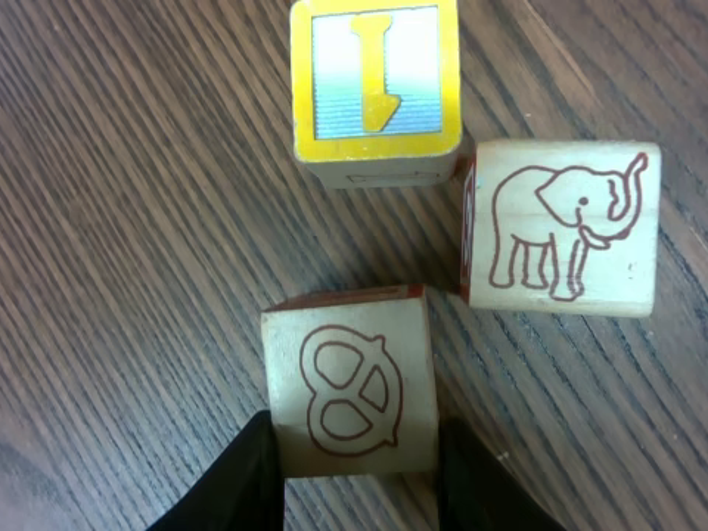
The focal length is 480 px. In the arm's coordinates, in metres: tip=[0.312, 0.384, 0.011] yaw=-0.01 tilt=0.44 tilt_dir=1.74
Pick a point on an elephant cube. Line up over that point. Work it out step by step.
Elephant cube: pixel (562, 196)
Spot straight below the gripper: (372, 439)
Gap right in the picture: about 0.033 m
Gap up in the picture: about 0.046 m
Picture right, in the arm's axes = (cos(yaw), sin(yaw)) = (cos(-0.01), sin(-0.01)) = (1.000, -0.010)
Picture up, in the arm's axes = (-sin(yaw), cos(yaw)) = (0.010, 1.000)
Move = gap right * picture right + gap up * picture up = 0.033 * (1.000, -0.010) + 0.046 * (0.010, 1.000) = (0.033, 0.046) m
Target = tip + move = (0.312, 0.384) + (0.033, 0.046) = (0.345, 0.430) m
Length of the move = sqrt(0.033^2 + 0.046^2) = 0.057 m
Lined up before the move (within 0.02 m)? 0.057 >= 0.02, so no
